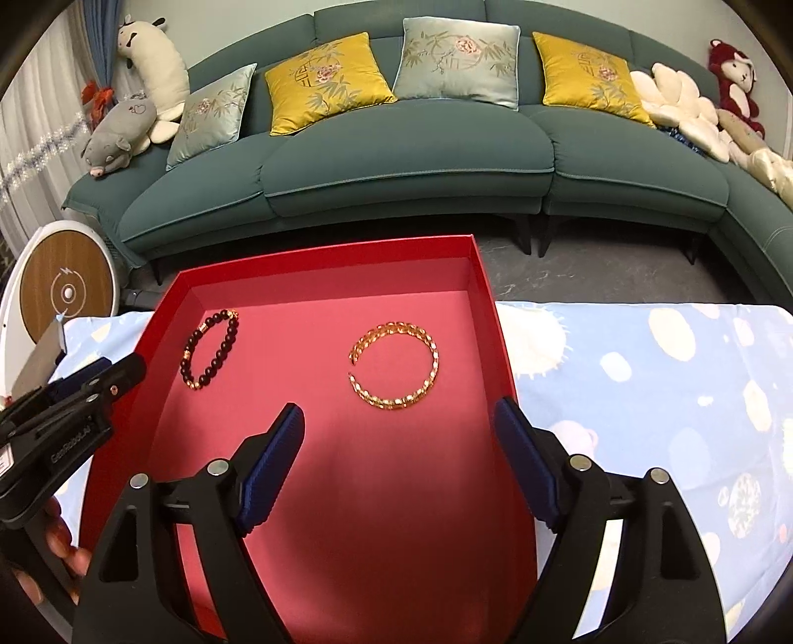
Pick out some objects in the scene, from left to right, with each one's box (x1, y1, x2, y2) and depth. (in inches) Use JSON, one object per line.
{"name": "red box", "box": [81, 236, 536, 644], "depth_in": 4.9}
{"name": "light green cushion", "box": [118, 134, 287, 253], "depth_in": 25.9}
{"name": "light green cushion", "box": [166, 63, 257, 171], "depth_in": 31.2}
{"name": "dark bead bracelet", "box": [180, 309, 238, 390], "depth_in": 7.4}
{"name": "light green cushion", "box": [262, 99, 553, 216], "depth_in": 22.6}
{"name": "yellow cushion", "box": [265, 33, 397, 135], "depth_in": 29.1}
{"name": "gold bracelet", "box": [349, 322, 439, 410], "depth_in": 8.0}

